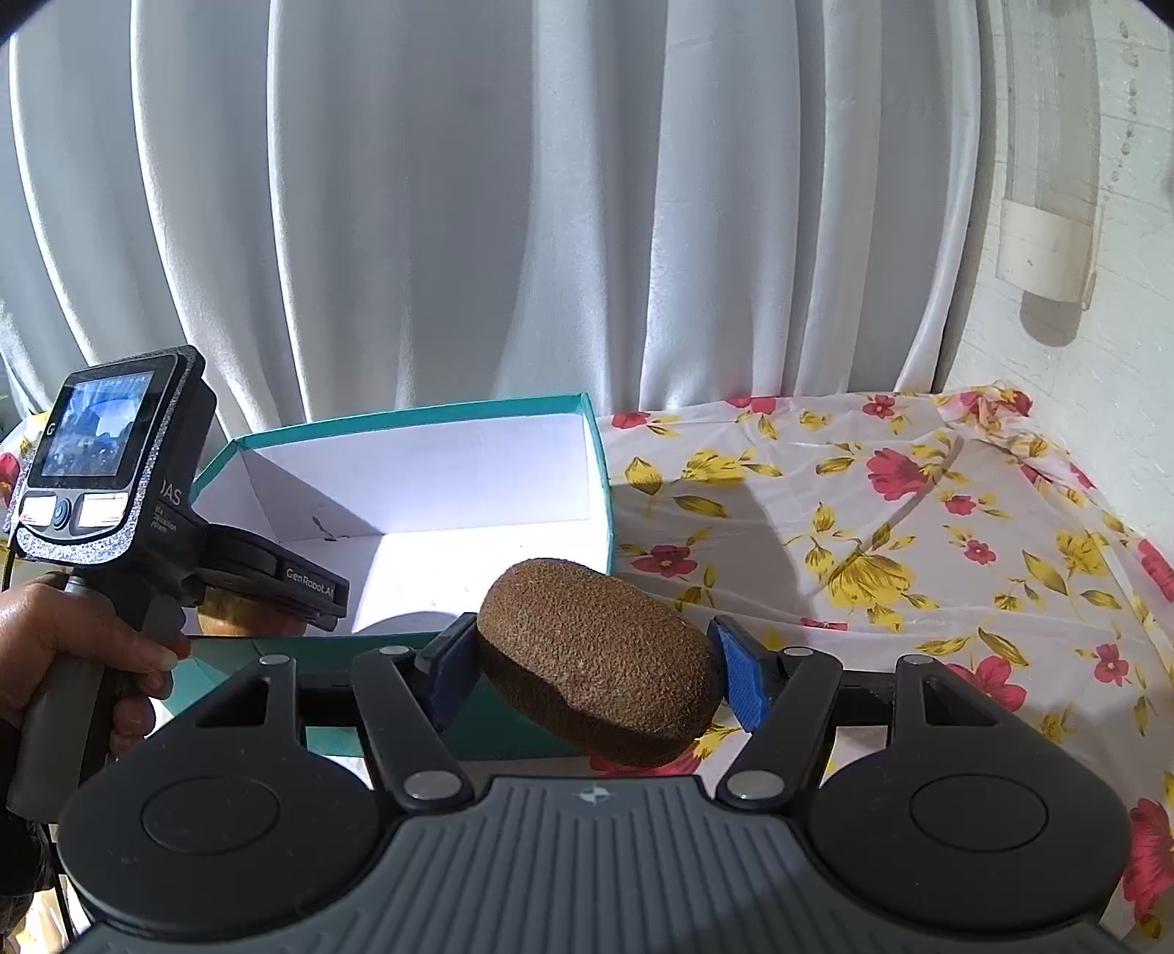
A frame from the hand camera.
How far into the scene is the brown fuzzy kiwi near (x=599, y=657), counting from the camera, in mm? Its depth is about 115mm.
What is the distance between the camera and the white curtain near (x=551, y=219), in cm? That's 43.9cm.
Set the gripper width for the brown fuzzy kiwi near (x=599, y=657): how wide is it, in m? Around 0.040m, I'd say.
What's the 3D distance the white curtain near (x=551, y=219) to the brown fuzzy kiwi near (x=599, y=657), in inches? About 16.8in.
